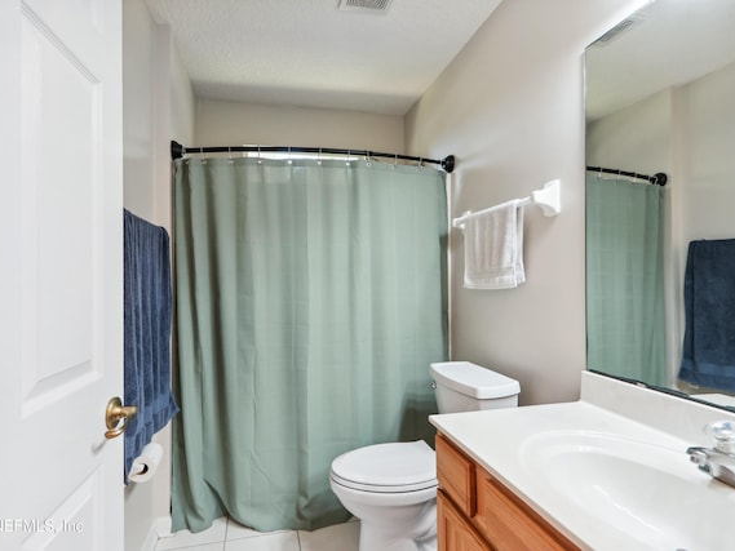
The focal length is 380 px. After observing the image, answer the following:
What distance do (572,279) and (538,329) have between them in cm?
25

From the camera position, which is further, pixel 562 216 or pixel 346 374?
pixel 346 374

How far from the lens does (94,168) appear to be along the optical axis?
740 mm

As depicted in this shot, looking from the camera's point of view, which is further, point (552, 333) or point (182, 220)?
point (182, 220)

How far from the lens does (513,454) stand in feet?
2.89

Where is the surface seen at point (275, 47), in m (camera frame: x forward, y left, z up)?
(1.92, 0.47, 1.18)

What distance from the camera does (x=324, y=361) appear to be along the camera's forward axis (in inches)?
76.2

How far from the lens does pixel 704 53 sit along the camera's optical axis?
0.95m

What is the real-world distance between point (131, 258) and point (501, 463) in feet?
4.05

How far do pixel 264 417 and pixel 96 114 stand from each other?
1520mm

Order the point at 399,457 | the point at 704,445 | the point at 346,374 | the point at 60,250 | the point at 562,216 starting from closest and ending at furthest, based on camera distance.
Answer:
the point at 60,250
the point at 704,445
the point at 562,216
the point at 399,457
the point at 346,374

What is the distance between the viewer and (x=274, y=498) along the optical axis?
186 cm

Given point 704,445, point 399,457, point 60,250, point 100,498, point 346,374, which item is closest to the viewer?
point 60,250

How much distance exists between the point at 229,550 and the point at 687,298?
6.57 ft

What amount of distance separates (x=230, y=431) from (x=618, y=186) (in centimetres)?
189

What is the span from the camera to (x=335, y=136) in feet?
8.70

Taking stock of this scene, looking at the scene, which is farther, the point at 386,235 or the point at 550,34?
the point at 386,235

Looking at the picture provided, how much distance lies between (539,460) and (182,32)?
7.37 ft

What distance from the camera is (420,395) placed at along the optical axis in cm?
206

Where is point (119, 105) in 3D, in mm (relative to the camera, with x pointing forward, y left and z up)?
(860, 581, 399)

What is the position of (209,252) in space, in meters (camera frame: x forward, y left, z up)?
(1.85, 0.79, 0.12)

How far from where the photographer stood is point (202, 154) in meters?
1.98

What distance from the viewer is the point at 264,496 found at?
6.08ft
